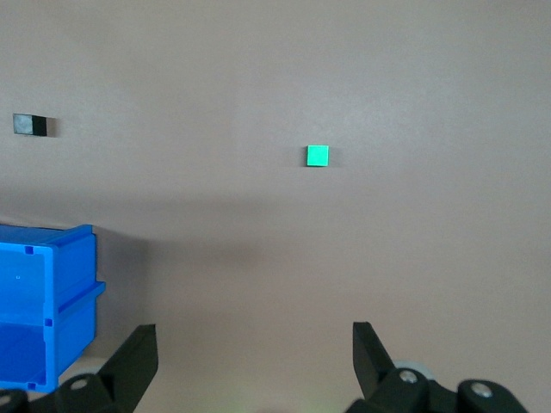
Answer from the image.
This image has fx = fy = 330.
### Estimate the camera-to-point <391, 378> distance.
10.6cm.

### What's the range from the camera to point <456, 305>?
63.8cm.

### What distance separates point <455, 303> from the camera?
63.8cm.

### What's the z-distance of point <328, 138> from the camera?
60.0cm.

